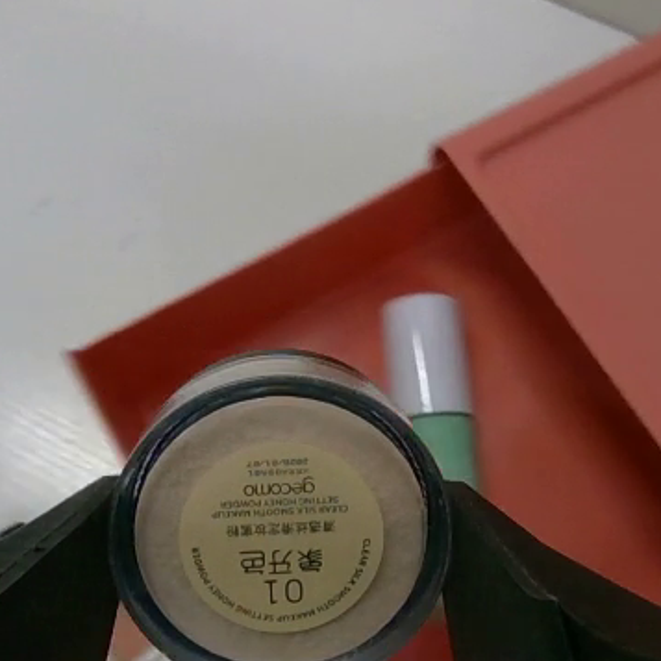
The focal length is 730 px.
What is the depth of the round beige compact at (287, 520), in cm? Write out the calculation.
Actual size ≈ 6.0 cm
Opposite edges: (160, 648), (395, 413)
Size in pixels = sqrt((395 - 160)^2 + (648 - 413)^2) = 332 px
Depth = focal length * actual size / size in pixels = 730 * 6.0 / 332 = 13.2 cm
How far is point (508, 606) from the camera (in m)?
0.094
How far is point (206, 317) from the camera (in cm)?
26.1
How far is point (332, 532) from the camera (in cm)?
12.8
